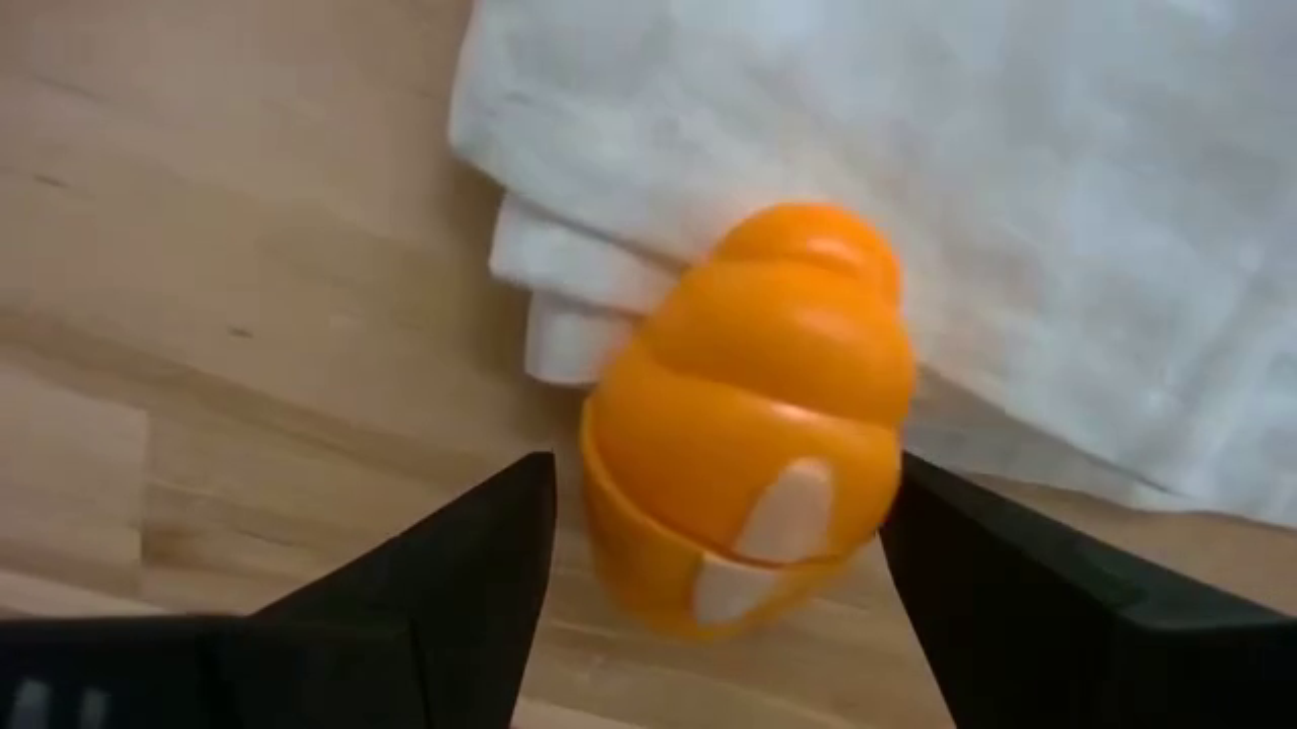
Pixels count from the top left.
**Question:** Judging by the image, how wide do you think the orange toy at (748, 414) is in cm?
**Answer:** about 4.1 cm

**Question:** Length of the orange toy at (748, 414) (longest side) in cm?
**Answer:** about 6.1 cm

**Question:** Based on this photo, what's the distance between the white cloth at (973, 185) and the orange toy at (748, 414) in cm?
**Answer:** about 4.9 cm

